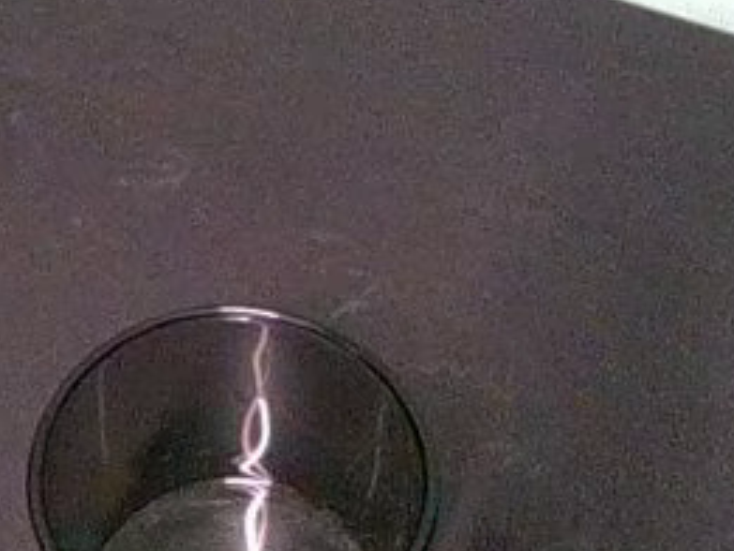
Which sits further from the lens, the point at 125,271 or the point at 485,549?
The point at 125,271
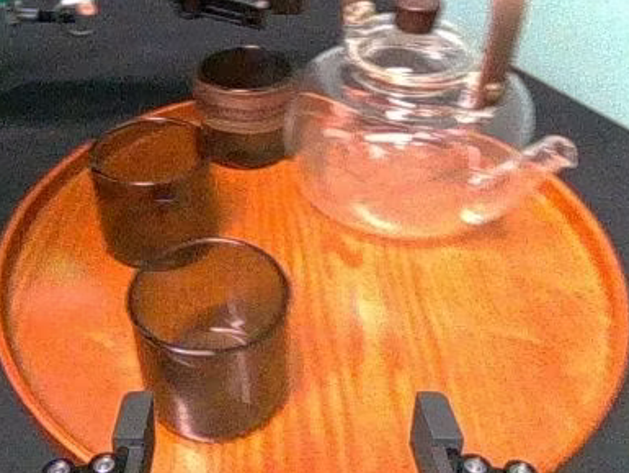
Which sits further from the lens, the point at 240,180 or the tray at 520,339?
The point at 240,180
